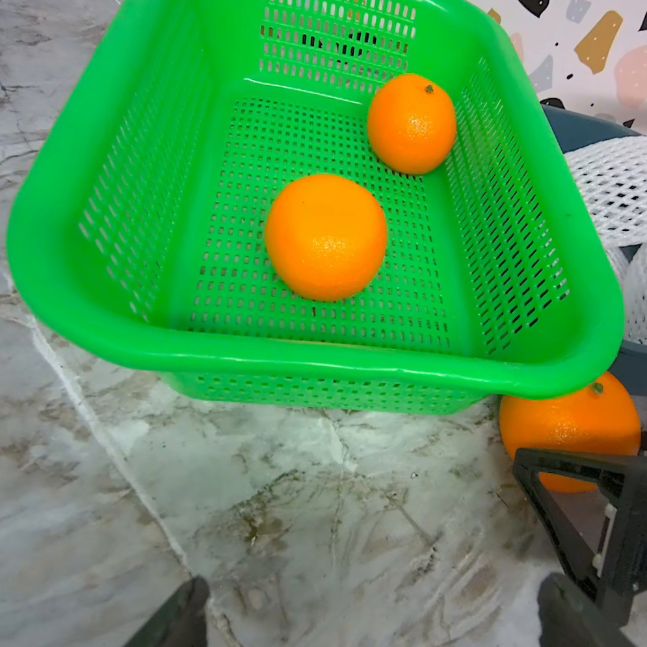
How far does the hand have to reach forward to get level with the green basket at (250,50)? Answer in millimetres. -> 374 mm
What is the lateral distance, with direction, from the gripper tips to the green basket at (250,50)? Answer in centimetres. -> left by 10.2 cm
